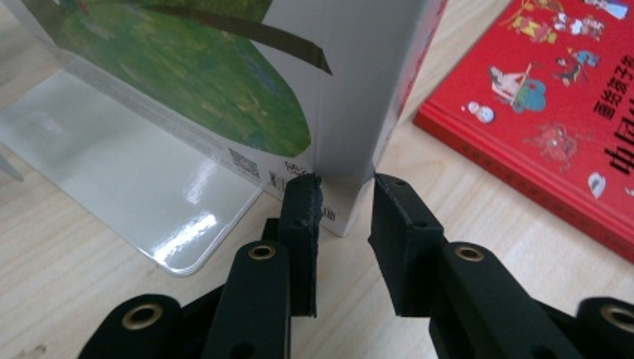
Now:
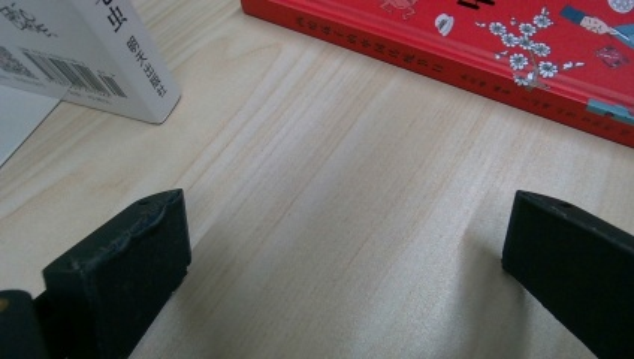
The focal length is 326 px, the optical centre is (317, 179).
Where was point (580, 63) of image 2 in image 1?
out of view
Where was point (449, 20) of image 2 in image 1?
[601, 181]
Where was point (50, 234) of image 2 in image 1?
hidden
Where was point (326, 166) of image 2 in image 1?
hidden
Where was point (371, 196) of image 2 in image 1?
hidden
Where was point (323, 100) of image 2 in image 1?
[479, 228]
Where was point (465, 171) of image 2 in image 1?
hidden
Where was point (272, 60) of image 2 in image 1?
[437, 178]
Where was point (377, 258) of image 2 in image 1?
out of view
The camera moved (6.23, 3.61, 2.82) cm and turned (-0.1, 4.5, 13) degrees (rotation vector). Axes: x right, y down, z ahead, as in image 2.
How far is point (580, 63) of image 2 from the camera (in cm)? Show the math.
Same point in image 1: out of view, so can't triangulate
Estimated depth ≈ 11.9 cm
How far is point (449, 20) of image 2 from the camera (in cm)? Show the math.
Same point in image 1: (601, 181)
Lens distortion: small
Corrected for the turn = (601, 181) rotated by (0.1, -4.5, -13) degrees = (553, 123)
Parallax in x = 553 − 449 = 104 px
Pixels from centre = 553 − 317 = 236 px
Depth = (focal length × move right − pixels from centre × move ahead) ÷ parallax = (326 × 6.23 − 236 × 2.82) ÷ 104 = (2030.98 − 665.52) ÷ 104 = 1365.46 ÷ 104 = 13.1 cm
